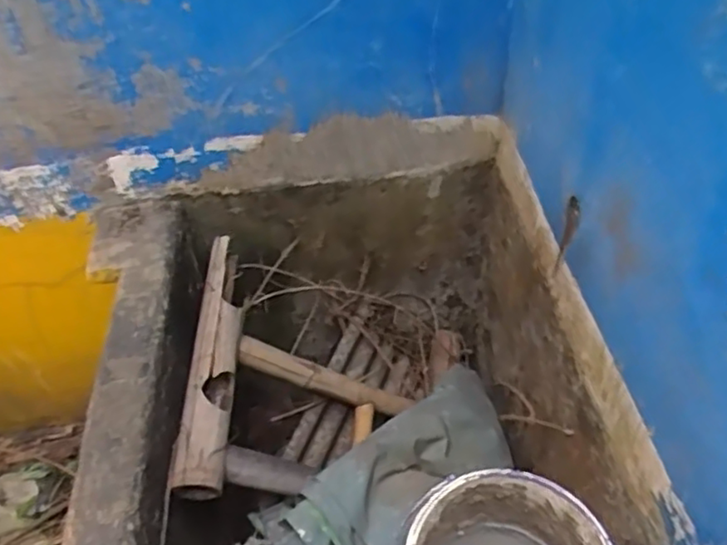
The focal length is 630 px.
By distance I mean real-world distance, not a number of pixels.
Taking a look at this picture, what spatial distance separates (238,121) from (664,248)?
0.762 metres

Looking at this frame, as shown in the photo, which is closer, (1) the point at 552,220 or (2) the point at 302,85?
(1) the point at 552,220

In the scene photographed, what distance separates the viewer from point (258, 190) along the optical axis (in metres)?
1.248

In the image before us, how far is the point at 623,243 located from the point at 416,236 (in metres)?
0.676

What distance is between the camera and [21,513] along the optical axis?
5.067ft

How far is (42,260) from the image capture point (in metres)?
1.308

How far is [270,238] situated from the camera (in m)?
1.336

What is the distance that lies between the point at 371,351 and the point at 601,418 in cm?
70.3

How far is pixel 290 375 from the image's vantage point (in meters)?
1.208

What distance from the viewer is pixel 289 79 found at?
1087 mm

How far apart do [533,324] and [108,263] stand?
77.4cm

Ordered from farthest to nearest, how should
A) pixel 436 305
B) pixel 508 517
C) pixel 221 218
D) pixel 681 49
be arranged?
pixel 436 305
pixel 221 218
pixel 508 517
pixel 681 49

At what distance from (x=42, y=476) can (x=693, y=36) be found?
5.511ft

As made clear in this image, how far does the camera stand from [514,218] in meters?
1.178

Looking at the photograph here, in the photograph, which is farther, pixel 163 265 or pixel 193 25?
pixel 163 265

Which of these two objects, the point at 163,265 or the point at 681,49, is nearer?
the point at 681,49

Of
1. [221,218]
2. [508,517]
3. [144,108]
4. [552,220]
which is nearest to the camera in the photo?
[508,517]

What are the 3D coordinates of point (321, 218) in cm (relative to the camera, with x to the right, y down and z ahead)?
(-8.7, -11.2, 131.9)

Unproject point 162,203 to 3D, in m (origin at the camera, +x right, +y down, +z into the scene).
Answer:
(-0.392, -0.135, 1.232)

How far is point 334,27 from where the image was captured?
40.30 inches

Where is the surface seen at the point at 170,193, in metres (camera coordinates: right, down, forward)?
(-0.371, -0.151, 1.219)

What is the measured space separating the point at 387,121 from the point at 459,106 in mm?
140

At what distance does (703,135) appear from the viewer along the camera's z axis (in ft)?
1.874
